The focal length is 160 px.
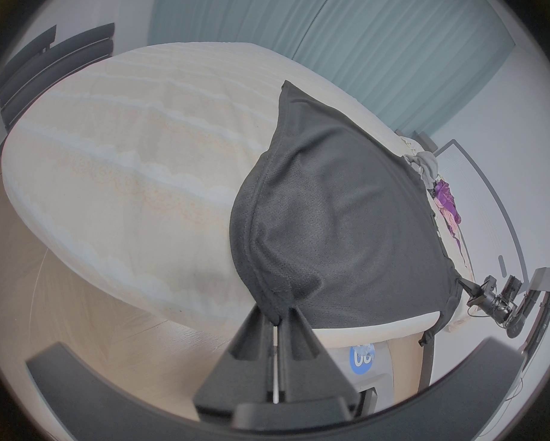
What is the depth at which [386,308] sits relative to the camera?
0.133 meters

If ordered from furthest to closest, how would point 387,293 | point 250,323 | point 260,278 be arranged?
point 387,293 → point 260,278 → point 250,323

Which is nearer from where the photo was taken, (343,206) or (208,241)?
(208,241)

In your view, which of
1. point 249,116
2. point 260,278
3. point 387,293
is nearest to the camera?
point 260,278

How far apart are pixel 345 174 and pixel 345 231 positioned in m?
0.091

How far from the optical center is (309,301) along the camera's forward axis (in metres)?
0.107

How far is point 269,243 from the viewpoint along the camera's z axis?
111mm

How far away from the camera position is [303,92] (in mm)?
292

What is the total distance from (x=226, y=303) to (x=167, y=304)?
0.126 ft

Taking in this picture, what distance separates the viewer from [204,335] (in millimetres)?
389

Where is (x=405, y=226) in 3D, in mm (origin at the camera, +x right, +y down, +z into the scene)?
(219, 11, 216)

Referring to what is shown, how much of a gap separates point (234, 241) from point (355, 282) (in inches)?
4.46

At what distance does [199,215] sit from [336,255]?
4.60 inches

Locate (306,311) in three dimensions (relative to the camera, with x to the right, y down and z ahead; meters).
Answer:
(0.023, 0.067, 0.104)

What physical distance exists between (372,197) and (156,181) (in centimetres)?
25.4

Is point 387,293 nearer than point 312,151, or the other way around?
point 387,293

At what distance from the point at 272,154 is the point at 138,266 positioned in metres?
0.151

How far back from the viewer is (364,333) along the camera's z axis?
4.90 inches

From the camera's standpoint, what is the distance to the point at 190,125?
0.133 m

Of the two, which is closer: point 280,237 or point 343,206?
point 280,237

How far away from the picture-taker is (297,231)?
12.8 cm

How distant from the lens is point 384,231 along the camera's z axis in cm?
18.2

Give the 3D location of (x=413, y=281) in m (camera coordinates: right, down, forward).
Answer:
(0.199, 0.088, 0.168)
